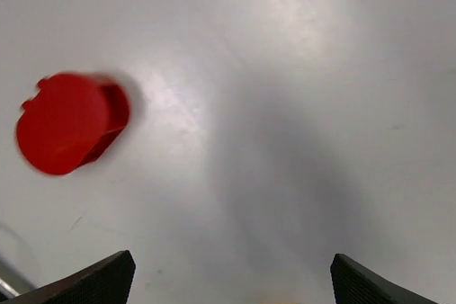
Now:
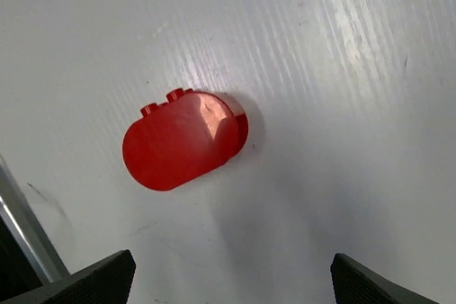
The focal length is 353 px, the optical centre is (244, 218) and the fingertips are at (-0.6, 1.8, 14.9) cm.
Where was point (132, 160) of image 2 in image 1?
[31, 154]
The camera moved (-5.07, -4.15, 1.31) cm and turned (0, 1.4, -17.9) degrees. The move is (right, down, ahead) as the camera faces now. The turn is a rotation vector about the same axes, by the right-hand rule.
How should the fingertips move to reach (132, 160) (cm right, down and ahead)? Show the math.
Same point in image 1: (31, 154)
Lens distortion: small
With the camera's turn undone = (31, 154) rotated by (0, -1.4, 17.9) degrees = (50, 88)
Disparity in x = 50 − 132 = -82 px
Pixels from centre = 50 − 244 = -194 px
Depth = (focal length × move right − pixels from centre × move ahead) / disparity = (353 × (-5.07) − (-194) × 1.31) / (-82) = (-1789.71 − (-254.14)) / (-82) = -1535.57 / (-82) = 18.7 cm
Right of the camera = (x − centre x) × depth / focal length = (132 − 244) × 18.7 / 353 = -5.9 cm
Down from the camera = (y − centre y) × depth / focal length = (160 − 218) × 18.7 / 353 = -3.1 cm
Offset = (right, down, depth) − fingertips = (-5.9, -3.1, 18.7) − (-0.6, 1.8, 14.9) = (-5.3, -4.9, 3.8) cm
Is that point where the fingertips would close? no
